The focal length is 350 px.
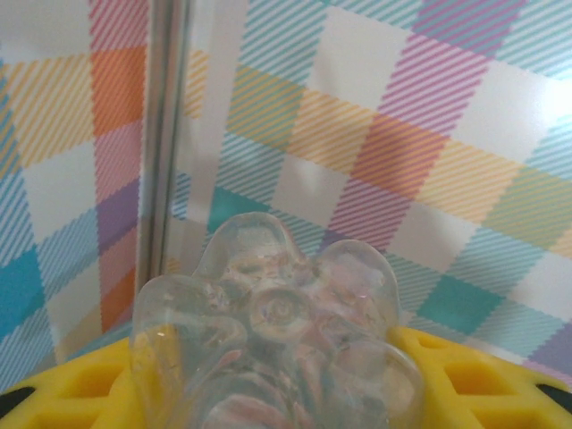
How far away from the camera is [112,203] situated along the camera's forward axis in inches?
17.83

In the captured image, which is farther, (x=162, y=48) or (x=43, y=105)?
(x=162, y=48)

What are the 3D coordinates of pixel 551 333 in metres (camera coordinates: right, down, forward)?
(0.381, 0.166, 0.488)

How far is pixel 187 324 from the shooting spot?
2.90 inches

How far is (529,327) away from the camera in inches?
19.38

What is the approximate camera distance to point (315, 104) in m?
0.420

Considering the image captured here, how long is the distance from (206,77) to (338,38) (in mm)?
168

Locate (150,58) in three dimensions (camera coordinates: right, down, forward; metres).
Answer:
(-0.153, -0.184, 0.408)

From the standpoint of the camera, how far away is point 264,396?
0.205 feet

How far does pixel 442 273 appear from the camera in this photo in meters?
0.487

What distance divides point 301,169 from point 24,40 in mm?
310

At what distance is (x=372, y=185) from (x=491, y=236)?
0.163 metres

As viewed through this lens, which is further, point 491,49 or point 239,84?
point 239,84

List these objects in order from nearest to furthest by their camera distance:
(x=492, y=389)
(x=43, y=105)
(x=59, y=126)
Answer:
(x=492, y=389) → (x=43, y=105) → (x=59, y=126)

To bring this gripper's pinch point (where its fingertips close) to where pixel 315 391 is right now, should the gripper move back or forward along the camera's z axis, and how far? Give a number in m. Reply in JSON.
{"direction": "back", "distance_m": 0.029}

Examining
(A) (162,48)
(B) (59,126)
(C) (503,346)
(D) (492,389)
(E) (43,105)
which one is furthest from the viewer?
(C) (503,346)

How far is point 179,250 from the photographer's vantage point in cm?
60.4

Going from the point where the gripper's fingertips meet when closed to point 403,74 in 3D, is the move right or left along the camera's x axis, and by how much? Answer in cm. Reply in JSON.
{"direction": "right", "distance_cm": 13.3}

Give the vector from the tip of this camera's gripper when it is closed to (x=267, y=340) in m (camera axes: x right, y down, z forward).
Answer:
(-0.003, -0.010, -0.023)

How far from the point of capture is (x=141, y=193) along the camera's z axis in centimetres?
51.4

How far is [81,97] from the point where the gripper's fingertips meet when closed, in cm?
33.8

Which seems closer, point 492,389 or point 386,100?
point 492,389

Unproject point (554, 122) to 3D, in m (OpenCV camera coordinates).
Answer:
(0.287, -0.097, 0.364)

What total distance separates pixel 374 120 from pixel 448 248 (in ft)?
0.659

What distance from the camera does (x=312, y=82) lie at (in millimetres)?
409

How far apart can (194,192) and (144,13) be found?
24.4 cm

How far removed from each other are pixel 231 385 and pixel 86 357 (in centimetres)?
3.4
